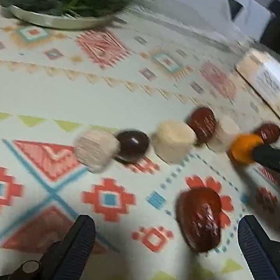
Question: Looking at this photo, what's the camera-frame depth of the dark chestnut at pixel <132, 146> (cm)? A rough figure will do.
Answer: The dark chestnut at pixel <132, 146> sits about 17 centimetres away.

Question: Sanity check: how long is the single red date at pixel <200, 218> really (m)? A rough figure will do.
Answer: Approximately 0.05 metres.

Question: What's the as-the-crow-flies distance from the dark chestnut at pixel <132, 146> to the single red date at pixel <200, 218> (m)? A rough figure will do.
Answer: Around 0.07 metres.

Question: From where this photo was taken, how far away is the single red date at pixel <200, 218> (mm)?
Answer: 154 millimetres or so.

